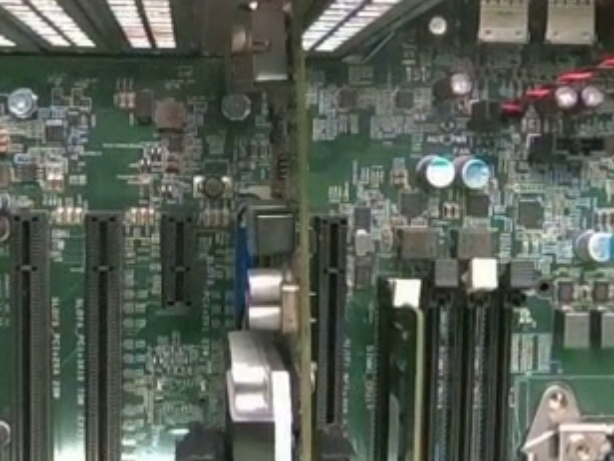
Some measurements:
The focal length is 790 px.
The photo places the motherboard at (122, 142) at a depth of 21.3cm.
The scene depth at the spot at pixel (272, 124) is 21.8cm.
As the crow flies, the motherboard at (122, 142) to the spot at pixel (321, 180) is 5.6cm.
